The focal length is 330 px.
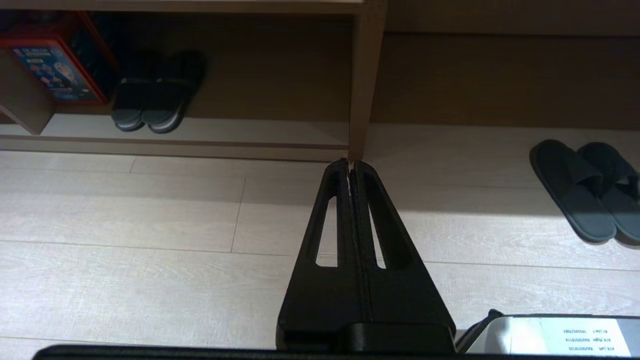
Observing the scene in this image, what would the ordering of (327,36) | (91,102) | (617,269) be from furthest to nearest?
(327,36) > (91,102) > (617,269)

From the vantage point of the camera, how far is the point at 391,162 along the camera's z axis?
83.6 cm

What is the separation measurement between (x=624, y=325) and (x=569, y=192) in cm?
42.7

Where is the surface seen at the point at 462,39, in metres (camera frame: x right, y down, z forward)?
(0.463, -0.466, 1.054)

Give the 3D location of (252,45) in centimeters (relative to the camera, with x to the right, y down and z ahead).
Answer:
(-20.1, -40.5, 95.8)

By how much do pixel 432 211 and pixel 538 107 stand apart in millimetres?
470

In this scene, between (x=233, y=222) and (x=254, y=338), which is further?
(x=233, y=222)

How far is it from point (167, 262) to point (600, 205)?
3.271 ft

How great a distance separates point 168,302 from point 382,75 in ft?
2.691

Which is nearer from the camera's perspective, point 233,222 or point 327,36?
point 233,222

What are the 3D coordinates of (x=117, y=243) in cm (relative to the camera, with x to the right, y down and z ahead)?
(-47.0, 14.2, 74.4)

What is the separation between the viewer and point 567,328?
1.356 feet

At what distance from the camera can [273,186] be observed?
2.657 feet

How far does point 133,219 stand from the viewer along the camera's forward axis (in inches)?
30.40

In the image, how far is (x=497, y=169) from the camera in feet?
2.682

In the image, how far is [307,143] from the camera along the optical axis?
78.2 cm

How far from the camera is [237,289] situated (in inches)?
27.13

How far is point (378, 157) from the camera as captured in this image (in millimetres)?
843

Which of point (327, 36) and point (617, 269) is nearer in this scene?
point (617, 269)

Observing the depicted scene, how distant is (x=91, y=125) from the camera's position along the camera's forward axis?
0.818m

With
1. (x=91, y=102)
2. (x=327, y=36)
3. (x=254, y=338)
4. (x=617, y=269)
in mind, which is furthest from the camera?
(x=327, y=36)

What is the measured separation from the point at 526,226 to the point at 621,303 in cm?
21.9

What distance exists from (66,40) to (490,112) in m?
1.063
